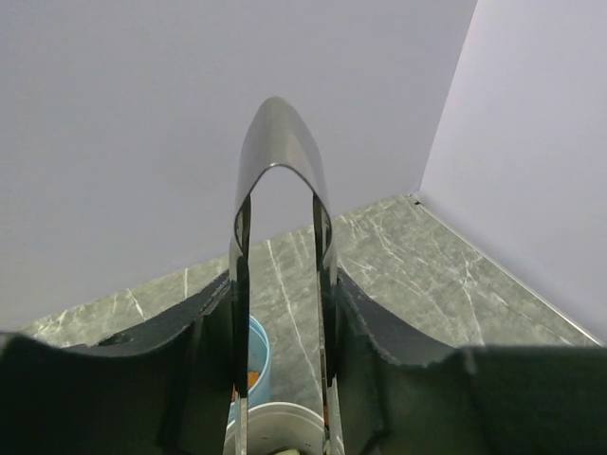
<question>Estimate the distance between the camera and the spot at (110, 329).</question>
<answer>511 mm or so.</answer>
<question>What is the depth value of the spot at (469, 96)?</question>
<answer>It's 660 mm away.</answer>
<question>So how far away from us is the spot at (439, 288) in this picture?</question>
<answer>I'd estimate 607 mm.</answer>
<question>Depth-wise, the spot at (191, 63) or the spot at (344, 154): which comes first?</question>
<answer>Closer: the spot at (191, 63)</answer>
<question>What distance separates the spot at (513, 159) from the camera?</question>
<answer>The spot at (513, 159) sits about 623 mm away.</answer>
